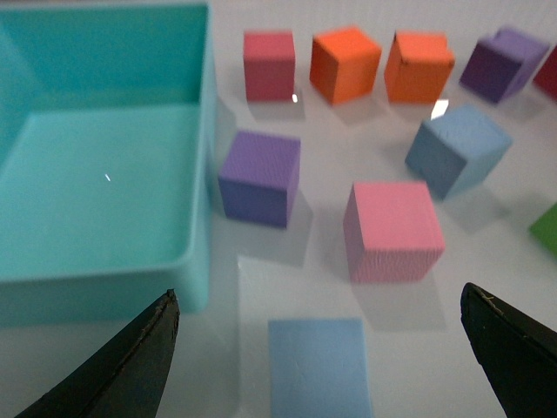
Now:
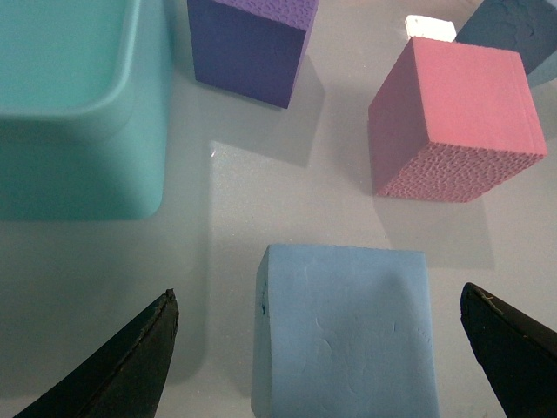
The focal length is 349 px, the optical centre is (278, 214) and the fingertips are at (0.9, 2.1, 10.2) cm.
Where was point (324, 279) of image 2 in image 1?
[300, 339]
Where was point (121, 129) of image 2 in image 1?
[188, 269]
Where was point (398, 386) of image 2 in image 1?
[345, 400]
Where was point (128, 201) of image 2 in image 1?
[188, 303]
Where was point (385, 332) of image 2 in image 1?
[338, 368]
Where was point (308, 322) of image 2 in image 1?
[291, 365]
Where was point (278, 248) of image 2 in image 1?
[273, 324]
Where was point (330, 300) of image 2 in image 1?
[304, 352]
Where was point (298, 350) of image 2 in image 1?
[285, 380]
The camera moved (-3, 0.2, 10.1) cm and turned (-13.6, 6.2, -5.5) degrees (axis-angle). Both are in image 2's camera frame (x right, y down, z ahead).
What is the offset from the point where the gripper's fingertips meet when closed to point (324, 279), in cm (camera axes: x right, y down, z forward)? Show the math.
In image 1: (300, 339)
Lens distortion: small
Without the rotation = (300, 339) rotated by (13.6, -6.2, 5.5) degrees = (254, 251)
Shift in x = 254 - 324 = -70 px
Pixels from centre = 254 - 278 = -24 px
Depth = (focal length * move right - pixels from centre * move ahead) / shift = (349 * (-3) - (-24) * 10.1) / (-70) = (-1047 - (-242.4)) / (-70) = -804.6 / (-70) = 11.5 cm
Right of the camera = (x - centre x) * depth / focal length = (324 - 278) * 11.5 / 349 = 1.5 cm
Down from the camera = (y - centre y) * depth / focal length = (279 - 214) * 11.5 / 349 = 2.1 cm
From the fingertips = (right, down, depth) - fingertips = (1.5, 2.1, 11.5) - (0.9, 2.1, 10.2) = (0.6, 0.0, 1.3) cm
Between the fingers? maybe
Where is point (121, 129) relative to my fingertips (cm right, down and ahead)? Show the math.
In image 1: (188, 269)
Lens distortion: small
Without the rotation = (188, 269) rotated by (13.6, -6.2, 5.5) degrees = (146, 175)
Shift in y = 175 - 129 = 46 px
Pixels from centre = 175 - 214 = -39 px
Depth = (focal length * move down - pixels from centre * move ahead) / shift = (349 * 0.2 - (-39) * 10.1) / 46 = (69.8 - (-393.9)) / 46 = 463.7 / 46 = 10.1 cm
Right of the camera = (x - centre x) * depth / focal length = (121 - 278) * 10.1 / 349 = -4.5 cm
Down from the camera = (y - centre y) * depth / focal length = (129 - 214) * 10.1 / 349 = -2.5 cm
From the fingertips = (right, down, depth) - fingertips = (-4.5, -2.5, 10.1) - (0.9, 2.1, 10.2) = (-5.4, -4.6, -0.1) cm
Between the fingers? no
